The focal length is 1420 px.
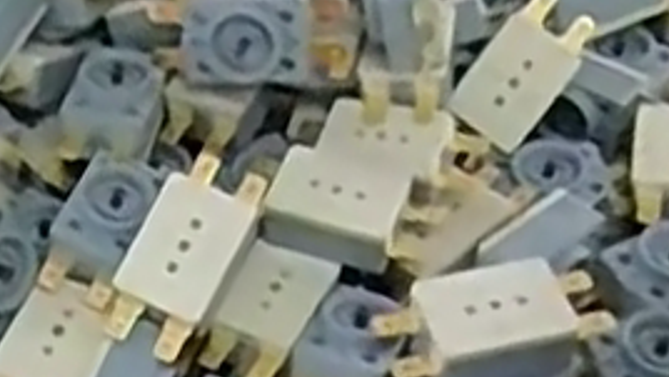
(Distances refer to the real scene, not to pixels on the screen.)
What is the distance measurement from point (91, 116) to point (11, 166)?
0.03 meters

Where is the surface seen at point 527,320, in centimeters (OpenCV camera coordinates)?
(4.9, 3.4, 37.0)

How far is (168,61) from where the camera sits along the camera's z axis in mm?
442

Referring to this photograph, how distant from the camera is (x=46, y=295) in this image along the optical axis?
0.39 meters

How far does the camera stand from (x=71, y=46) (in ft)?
1.47

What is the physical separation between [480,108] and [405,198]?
5.6cm

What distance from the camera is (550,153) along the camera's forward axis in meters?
0.46

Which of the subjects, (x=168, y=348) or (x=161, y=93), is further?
(x=161, y=93)

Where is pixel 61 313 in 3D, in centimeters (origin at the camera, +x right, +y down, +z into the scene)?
(-7.6, 3.5, 39.2)

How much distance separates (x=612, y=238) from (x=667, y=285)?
22 millimetres

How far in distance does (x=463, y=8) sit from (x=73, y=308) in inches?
6.46

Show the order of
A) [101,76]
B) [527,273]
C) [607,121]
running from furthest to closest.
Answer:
[607,121], [101,76], [527,273]

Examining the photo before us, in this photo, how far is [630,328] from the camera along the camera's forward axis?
40.6cm

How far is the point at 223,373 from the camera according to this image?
0.40 m

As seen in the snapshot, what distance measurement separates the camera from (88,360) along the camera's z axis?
387 mm

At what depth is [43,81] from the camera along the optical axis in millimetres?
438

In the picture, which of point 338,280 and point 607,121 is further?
point 607,121

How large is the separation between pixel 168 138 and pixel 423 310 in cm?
11.4

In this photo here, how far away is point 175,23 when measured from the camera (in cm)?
43.0

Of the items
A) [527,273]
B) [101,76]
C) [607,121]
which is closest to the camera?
[527,273]

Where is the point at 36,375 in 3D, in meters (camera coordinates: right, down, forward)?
(-0.082, 0.051, 0.383)
